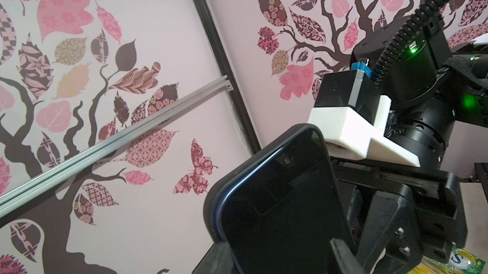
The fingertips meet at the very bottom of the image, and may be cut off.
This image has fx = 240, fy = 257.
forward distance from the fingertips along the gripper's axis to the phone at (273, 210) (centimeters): 2.4
